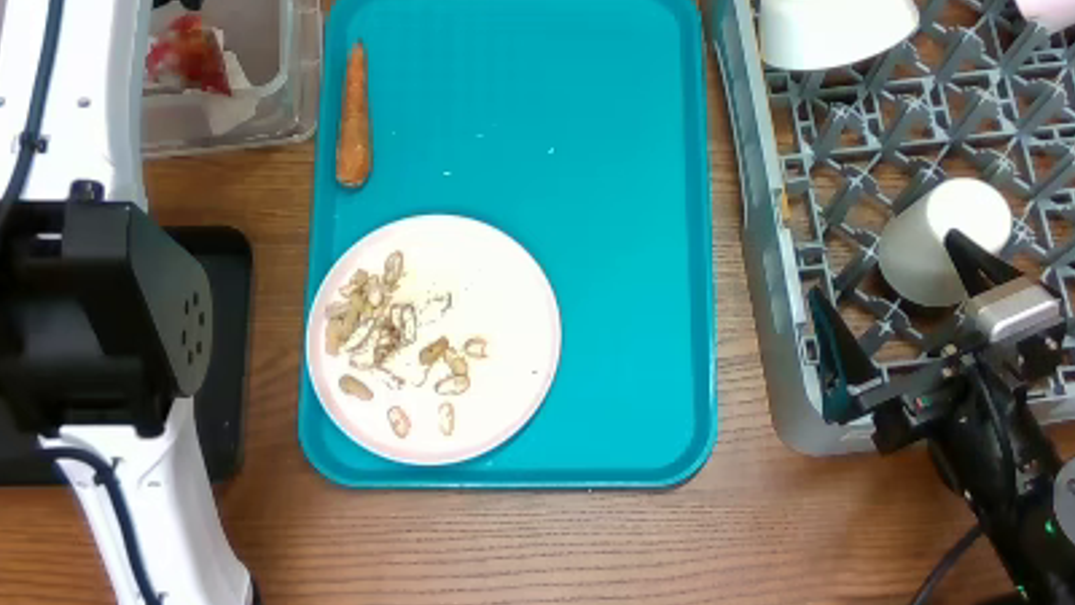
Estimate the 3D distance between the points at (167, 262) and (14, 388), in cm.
9.2
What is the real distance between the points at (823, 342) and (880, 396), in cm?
6.5
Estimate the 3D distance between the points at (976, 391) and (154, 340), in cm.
43.8
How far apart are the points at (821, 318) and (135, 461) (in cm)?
39.0
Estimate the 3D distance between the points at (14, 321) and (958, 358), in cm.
48.6
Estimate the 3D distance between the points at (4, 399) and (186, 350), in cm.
8.3
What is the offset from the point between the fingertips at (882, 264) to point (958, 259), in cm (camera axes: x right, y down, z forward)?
4.8, -0.3, 0.6
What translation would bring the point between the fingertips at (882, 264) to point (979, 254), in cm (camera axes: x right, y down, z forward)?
5.3, -0.8, -1.6
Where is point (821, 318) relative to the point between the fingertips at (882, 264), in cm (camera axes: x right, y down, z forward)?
-4.3, 3.0, -2.2
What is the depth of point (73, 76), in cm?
49.8
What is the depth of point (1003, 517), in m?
0.66
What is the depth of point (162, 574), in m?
0.62
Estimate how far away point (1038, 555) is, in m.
0.62
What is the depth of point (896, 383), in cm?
68.0
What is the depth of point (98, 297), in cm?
48.4
